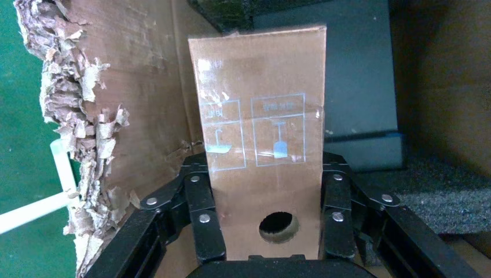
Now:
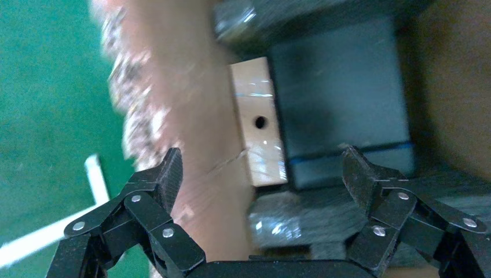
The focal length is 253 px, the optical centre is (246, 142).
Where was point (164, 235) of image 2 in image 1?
on the gripper
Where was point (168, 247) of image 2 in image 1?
on the gripper
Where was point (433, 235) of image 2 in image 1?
on the gripper
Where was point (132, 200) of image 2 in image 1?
on the gripper
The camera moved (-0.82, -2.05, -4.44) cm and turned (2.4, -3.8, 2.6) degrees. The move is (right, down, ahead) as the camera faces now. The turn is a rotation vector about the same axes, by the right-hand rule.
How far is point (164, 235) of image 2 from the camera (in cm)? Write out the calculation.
Match in image 1: it moves with the camera, so can't triangulate
Estimated depth: about 8.6 cm
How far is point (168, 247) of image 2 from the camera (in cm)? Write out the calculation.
Match in image 1: it moves with the camera, so can't triangulate
Estimated depth: about 8.1 cm
